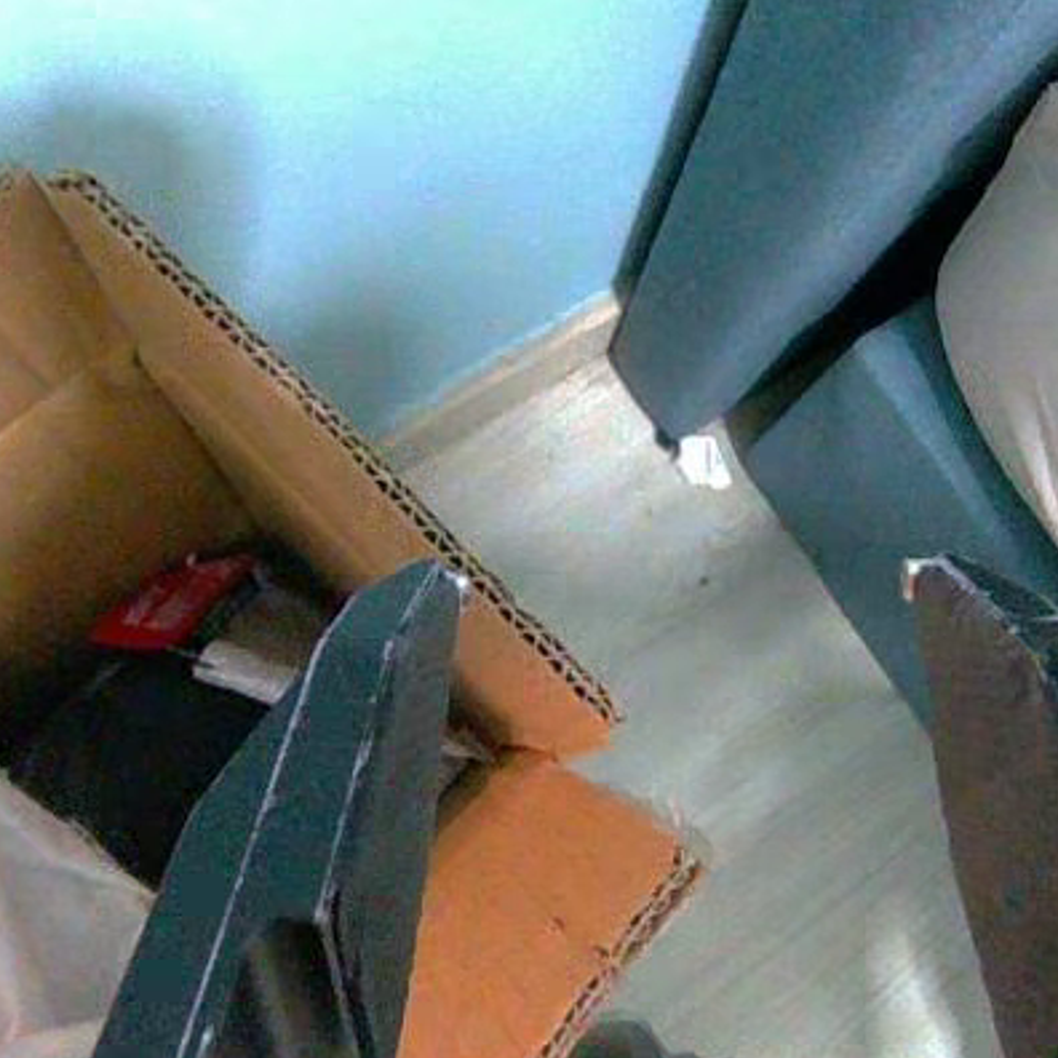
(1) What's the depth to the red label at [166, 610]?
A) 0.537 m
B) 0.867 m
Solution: A
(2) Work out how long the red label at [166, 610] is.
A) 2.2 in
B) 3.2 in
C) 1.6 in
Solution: B
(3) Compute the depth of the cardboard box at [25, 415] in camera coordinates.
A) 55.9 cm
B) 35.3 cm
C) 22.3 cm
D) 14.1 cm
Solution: B
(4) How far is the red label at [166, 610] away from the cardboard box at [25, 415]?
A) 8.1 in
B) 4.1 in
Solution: A
